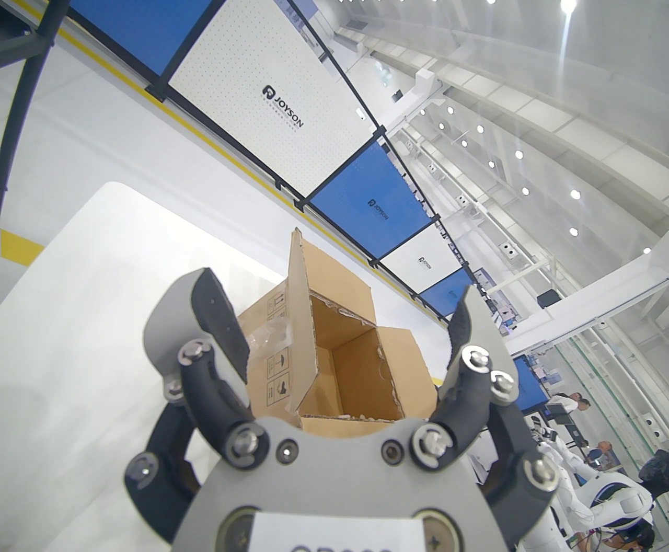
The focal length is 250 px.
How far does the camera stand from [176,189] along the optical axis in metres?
1.443

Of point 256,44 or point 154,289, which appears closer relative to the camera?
point 154,289

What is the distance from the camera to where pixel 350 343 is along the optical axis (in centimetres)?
66.5

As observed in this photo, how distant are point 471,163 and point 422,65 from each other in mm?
2633

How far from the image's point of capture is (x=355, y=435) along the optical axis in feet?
1.178

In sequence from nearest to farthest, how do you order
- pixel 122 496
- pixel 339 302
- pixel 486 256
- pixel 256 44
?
pixel 122 496 → pixel 339 302 → pixel 256 44 → pixel 486 256

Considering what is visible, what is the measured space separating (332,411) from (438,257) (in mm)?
3507

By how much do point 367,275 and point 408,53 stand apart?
5531 mm

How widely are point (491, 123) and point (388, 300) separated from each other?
5.153 meters

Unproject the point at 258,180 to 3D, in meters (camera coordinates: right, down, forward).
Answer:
(-0.755, -0.901, 2.314)

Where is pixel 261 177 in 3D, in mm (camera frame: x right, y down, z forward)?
(-746, -945, 2363)

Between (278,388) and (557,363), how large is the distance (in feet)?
26.658

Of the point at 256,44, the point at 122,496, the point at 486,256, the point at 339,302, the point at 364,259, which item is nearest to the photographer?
the point at 122,496

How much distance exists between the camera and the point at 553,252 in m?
5.541

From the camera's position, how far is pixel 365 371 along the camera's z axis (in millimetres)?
604

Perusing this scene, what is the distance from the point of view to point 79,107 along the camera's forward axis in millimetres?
1177

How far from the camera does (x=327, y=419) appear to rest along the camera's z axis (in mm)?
338

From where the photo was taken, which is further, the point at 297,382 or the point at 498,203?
the point at 498,203

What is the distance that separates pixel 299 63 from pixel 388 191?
4.681ft

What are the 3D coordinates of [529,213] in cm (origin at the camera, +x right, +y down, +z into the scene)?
(461.3, -152.3, 590.0)

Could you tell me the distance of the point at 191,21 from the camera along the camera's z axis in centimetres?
151.0

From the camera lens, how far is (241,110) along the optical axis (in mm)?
1955

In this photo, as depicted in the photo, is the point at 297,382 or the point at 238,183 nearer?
the point at 297,382
